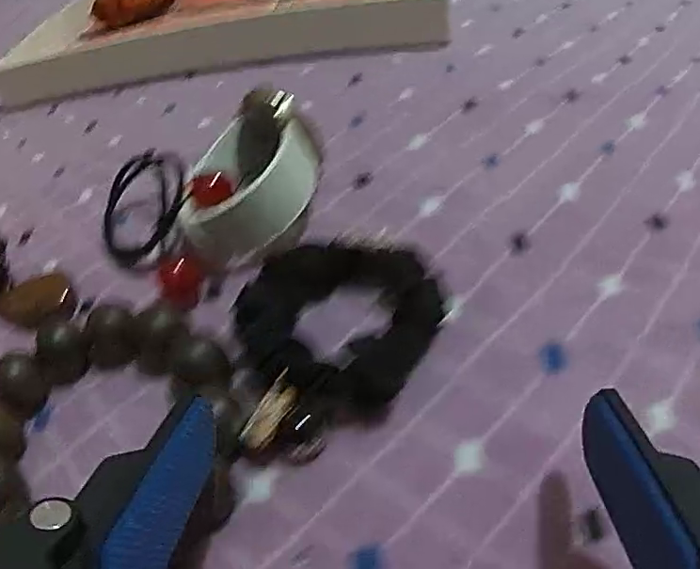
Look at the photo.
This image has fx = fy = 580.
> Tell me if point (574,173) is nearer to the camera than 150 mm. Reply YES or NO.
NO
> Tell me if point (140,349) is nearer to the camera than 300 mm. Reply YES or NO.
YES
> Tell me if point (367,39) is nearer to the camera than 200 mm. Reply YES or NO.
NO
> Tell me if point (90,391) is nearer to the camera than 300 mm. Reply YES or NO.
YES
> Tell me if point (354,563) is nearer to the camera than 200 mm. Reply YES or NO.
YES
